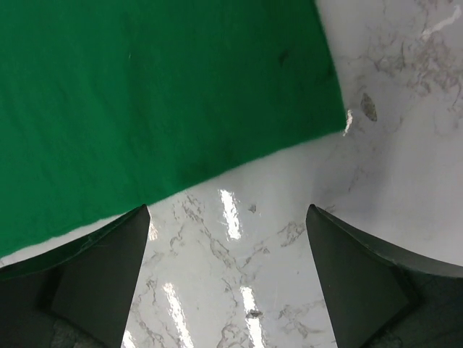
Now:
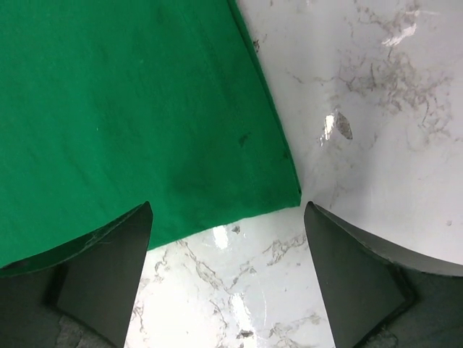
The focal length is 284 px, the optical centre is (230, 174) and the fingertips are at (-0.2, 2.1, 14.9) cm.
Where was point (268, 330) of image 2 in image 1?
[278, 312]
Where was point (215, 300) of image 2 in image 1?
[227, 278]
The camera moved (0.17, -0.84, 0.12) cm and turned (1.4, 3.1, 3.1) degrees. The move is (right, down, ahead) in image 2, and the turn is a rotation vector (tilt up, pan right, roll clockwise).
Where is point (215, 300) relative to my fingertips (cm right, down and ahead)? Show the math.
Same point in image 1: (227, 278)
Lens distortion: small
Without the rotation = (227, 278) rotated by (-1.4, -3.1, -3.1) degrees = (217, 287)
Parallax in y = 287 − 300 = -13 px
Pixels from centre = 287 − 174 = 113 px
Depth = (focal length × move down − pixels from centre × move ahead) ÷ parallax = (284 × (-0.84) − 113 × 0.12) ÷ (-13) = (-238.56 − 13.56) ÷ (-13) = -252.12 ÷ (-13) = 19.4 cm
Right of the camera = (x − centre x) × depth ÷ focal length = (215 − 230) × 19.4 ÷ 284 = -1.0 cm
Down from the camera = (y − centre y) × depth ÷ focal length = (300 − 174) × 19.4 ÷ 284 = 8.6 cm
From the fingertips = (right, down, depth) − fingertips = (-1.0, 8.6, 19.4) − (-0.2, 2.1, 14.9) = (-0.8, 6.5, 4.5) cm
Is that point where the fingertips would close? no
